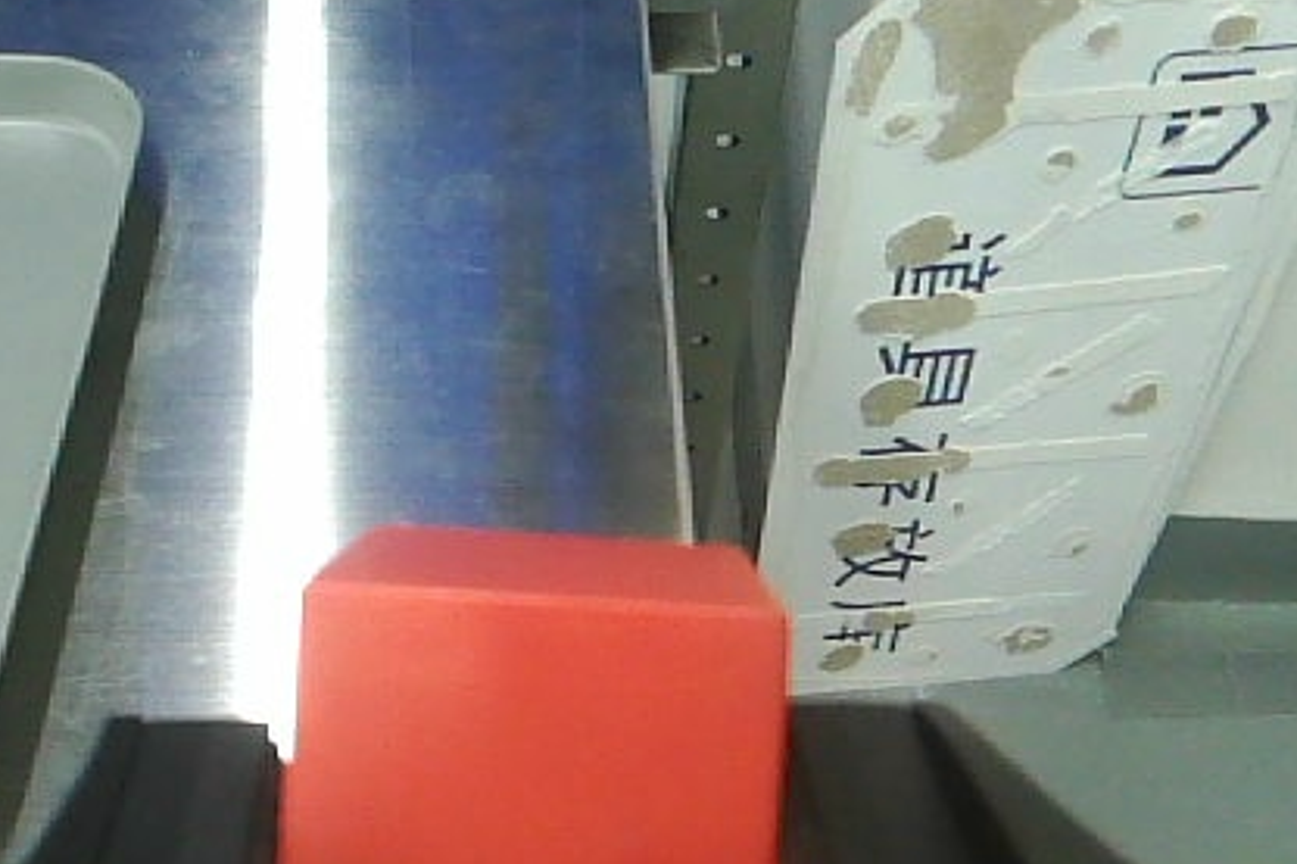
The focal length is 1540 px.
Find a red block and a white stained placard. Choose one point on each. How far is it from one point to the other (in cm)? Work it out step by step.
Red block: pixel (534, 784), depth ~ 10.4 cm
White stained placard: pixel (1089, 123), depth ~ 85.9 cm
Difference in the image plane ~ 36.2 cm
Depth difference = 85.9 - 10.4 = 75.5 cm
Straight-line distance = sqrt(difference in the image plane**2 + depth difference**2) = sqrt(36.2**2 + 75.5**2) = 83.7 cm
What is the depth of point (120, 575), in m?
0.329
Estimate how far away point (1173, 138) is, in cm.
87.5
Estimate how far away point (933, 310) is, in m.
0.945
